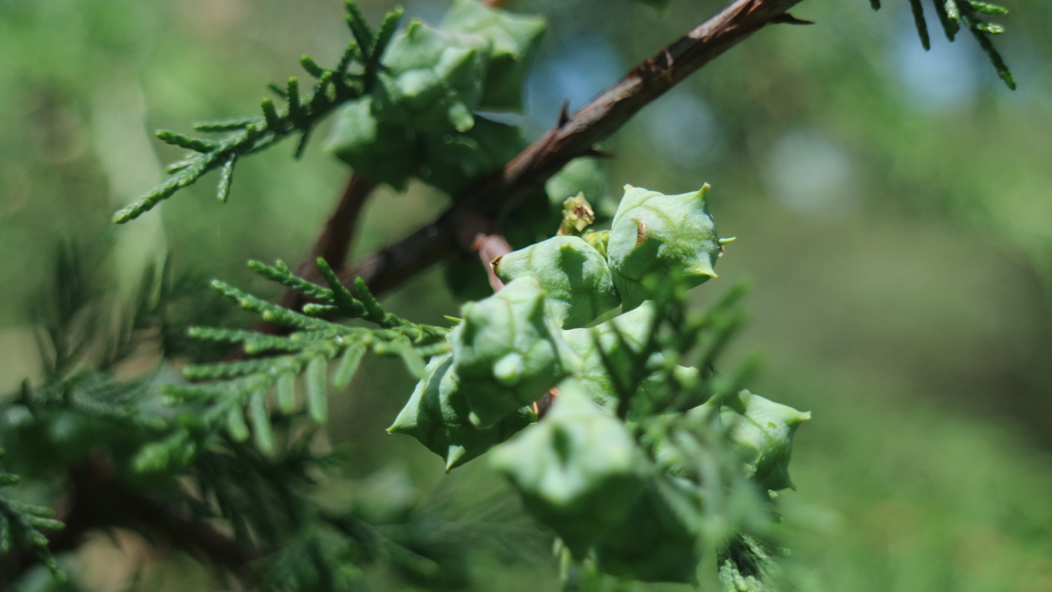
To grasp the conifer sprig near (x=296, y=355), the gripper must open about 0.021 m.
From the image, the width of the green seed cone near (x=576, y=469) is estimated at 0.016 m.
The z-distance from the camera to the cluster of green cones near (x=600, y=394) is 0.101 m.
